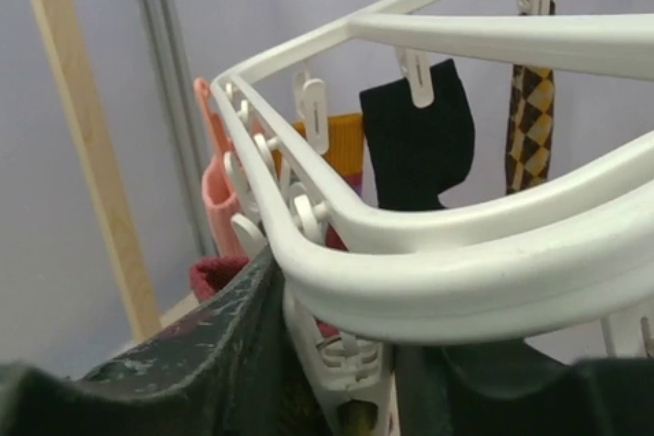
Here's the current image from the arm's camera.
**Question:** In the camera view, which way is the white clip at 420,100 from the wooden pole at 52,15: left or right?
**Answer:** Right

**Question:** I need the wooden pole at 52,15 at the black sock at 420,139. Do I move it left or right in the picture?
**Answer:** Right

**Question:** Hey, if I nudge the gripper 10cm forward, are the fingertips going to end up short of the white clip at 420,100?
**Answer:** Yes

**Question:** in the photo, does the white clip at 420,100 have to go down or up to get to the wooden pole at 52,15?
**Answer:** Up

